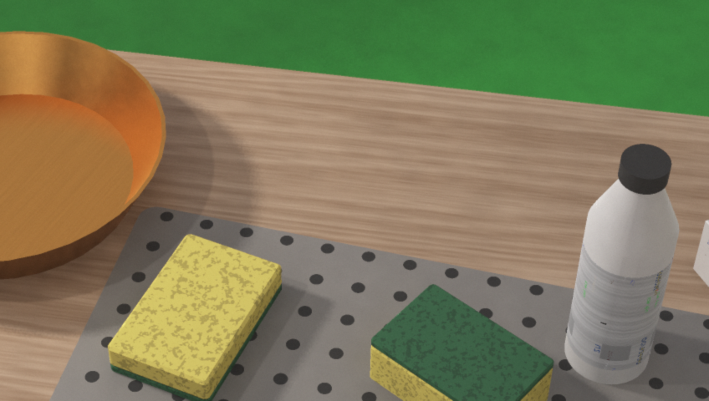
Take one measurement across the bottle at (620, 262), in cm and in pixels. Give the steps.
Real span: about 5.5 cm
Endpoints: (580, 254), (669, 272)
Span in the image = sqrt((669 - 580)^2 + (272 - 254)^2) = 91 px
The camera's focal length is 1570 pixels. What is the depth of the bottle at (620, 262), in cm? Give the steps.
Distance from the camera = focal length * real span / span in the image = 1570 * 5.5 / 91 = 94.9 cm
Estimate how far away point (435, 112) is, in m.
1.223
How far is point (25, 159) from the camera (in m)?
1.175
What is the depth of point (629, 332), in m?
1.002
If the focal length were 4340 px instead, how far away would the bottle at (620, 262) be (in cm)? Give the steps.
Distance from the camera = focal length * real span / span in the image = 4340 * 5.5 / 91 = 262.3 cm
